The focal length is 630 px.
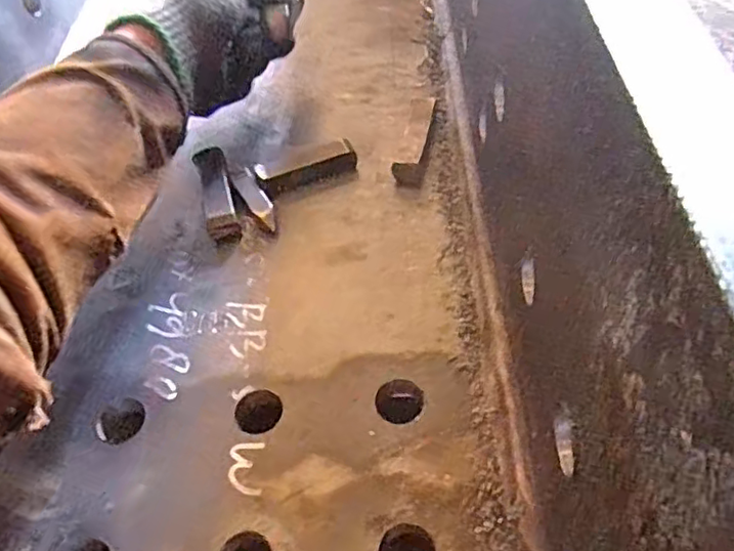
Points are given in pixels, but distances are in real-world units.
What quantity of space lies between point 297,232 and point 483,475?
0.195 metres

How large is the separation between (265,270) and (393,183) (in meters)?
0.110

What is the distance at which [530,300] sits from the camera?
1.208 ft

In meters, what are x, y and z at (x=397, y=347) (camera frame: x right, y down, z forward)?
(0.017, 0.041, 0.359)

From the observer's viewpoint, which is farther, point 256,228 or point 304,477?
point 256,228

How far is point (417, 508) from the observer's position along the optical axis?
0.299 meters

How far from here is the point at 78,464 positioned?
1.087 ft

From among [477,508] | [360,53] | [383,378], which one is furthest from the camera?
[360,53]

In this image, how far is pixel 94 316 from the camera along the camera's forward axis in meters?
0.387

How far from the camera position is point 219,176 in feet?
1.462

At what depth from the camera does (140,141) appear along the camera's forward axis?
34.0 centimetres

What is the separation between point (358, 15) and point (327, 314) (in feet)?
1.133

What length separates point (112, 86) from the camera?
0.332m

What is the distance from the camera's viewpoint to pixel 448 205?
42.6 centimetres

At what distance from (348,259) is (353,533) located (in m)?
0.168

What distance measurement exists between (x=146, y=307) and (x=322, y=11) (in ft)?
1.174

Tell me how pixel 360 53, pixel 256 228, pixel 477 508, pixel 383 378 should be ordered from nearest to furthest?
pixel 477 508
pixel 383 378
pixel 256 228
pixel 360 53

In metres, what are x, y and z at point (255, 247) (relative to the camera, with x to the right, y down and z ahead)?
(-0.073, -0.018, 0.416)

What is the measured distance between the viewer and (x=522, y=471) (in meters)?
0.304

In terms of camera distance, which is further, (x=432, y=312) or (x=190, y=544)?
(x=432, y=312)

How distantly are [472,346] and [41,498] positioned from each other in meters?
0.234

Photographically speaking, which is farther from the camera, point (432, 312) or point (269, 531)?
point (432, 312)

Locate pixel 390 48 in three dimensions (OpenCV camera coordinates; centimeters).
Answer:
(2.1, -19.8, 55.4)
